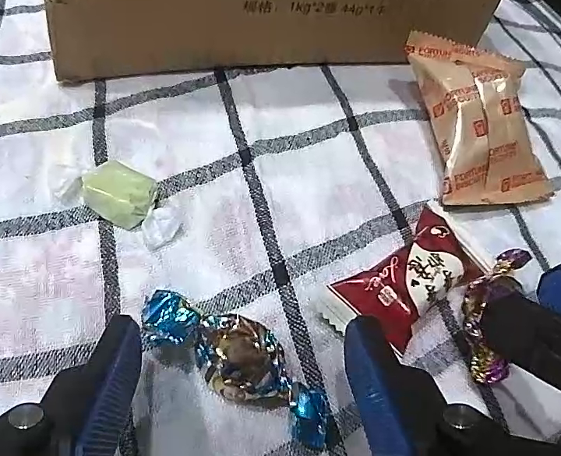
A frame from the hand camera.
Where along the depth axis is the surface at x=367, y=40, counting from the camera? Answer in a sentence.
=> It's about 22.3 cm away.
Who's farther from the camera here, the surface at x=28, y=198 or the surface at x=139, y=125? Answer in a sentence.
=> The surface at x=139, y=125 is deeper.
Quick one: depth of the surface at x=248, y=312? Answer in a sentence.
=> It's about 14.8 cm away.
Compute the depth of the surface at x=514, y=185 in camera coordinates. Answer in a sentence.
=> I'd say 19.8 cm.
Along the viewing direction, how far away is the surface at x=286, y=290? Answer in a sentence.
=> The depth is 15.5 cm.
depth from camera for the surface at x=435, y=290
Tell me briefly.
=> Looks like 14.5 cm.
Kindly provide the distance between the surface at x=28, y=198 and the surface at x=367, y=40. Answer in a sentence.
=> They're about 17.1 cm apart.
